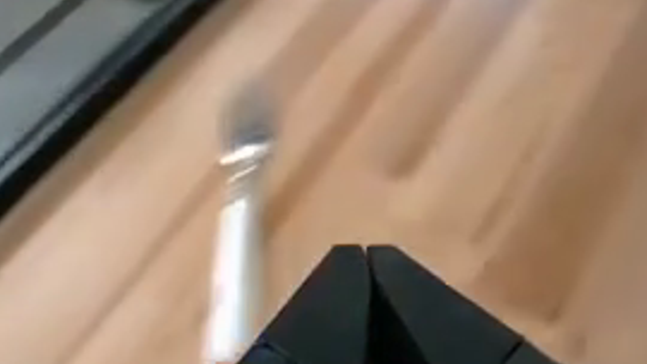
Prompt: is point (355, 267) nearer to camera compared to point (228, 235)
Response: yes

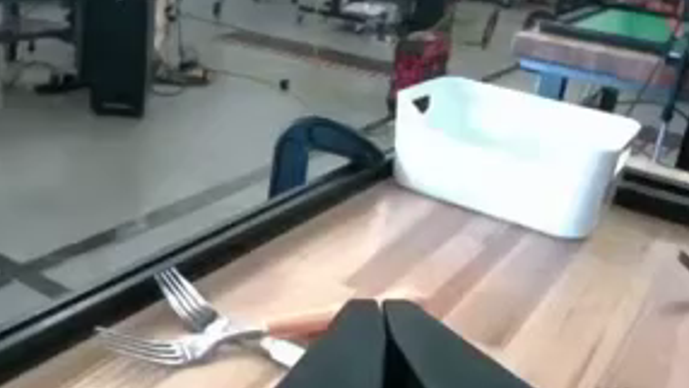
Prompt: is point (90, 32) nearer to camera compared to point (463, 169)
Response: no

